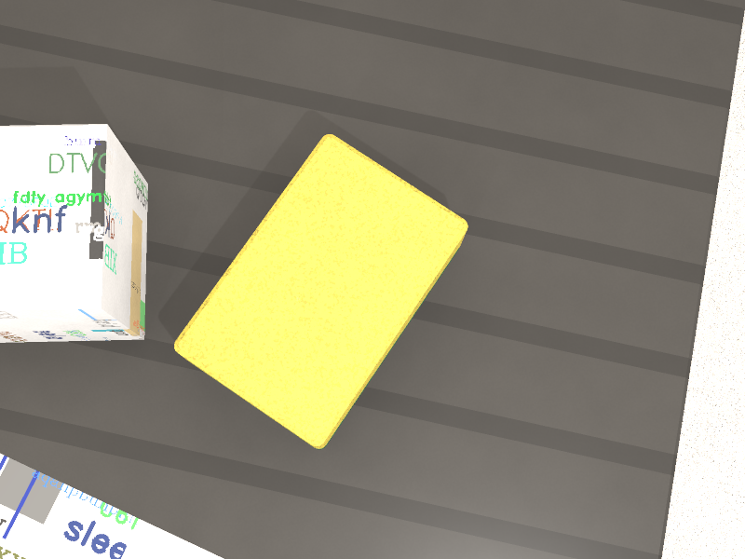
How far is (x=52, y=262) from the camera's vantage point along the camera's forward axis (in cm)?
34.5

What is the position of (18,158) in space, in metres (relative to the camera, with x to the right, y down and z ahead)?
(-0.125, -0.043, 0.352)

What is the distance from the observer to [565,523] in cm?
40.0

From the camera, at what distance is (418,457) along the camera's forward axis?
405mm

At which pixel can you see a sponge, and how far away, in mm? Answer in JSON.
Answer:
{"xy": [322, 291], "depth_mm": 383}

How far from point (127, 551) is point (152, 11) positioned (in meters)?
0.231

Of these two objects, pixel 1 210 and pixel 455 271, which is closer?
pixel 1 210

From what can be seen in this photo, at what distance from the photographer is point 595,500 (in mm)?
402

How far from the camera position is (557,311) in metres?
0.418

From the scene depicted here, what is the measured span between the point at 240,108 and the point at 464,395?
157mm

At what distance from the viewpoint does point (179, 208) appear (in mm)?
425

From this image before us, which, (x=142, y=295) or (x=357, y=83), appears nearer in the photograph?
(x=142, y=295)

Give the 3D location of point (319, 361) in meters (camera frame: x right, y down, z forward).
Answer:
(-0.020, 0.031, 0.378)

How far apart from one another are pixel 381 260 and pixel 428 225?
0.023 m

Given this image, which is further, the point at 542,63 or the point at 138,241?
the point at 542,63

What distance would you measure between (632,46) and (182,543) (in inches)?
11.29

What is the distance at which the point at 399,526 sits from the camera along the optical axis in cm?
39.9

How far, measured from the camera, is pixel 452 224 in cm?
39.0
